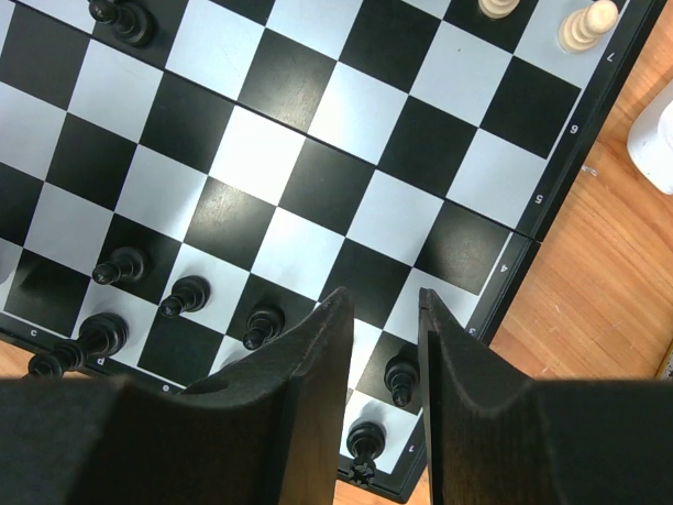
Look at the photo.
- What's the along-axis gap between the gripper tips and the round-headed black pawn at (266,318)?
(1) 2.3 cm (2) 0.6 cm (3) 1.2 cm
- (1) 2.3 cm
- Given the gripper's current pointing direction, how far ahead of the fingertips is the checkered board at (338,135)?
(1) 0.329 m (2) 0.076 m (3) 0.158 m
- (2) 0.076 m
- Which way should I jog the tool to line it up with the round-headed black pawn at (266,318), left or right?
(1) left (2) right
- (1) left
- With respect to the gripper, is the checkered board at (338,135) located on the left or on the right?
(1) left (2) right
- (1) left
